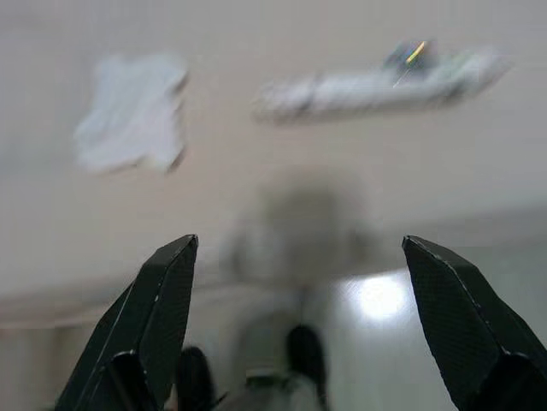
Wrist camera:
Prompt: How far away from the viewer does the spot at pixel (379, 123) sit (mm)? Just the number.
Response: 211

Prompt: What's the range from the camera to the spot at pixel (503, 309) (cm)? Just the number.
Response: 7.3

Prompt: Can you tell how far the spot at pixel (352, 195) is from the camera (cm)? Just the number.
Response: 21.1

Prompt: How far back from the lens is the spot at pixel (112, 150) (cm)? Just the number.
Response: 25.6

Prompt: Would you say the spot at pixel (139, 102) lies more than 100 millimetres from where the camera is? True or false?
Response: true

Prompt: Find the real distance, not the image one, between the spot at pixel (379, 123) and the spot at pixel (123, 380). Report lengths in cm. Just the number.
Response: 19.0

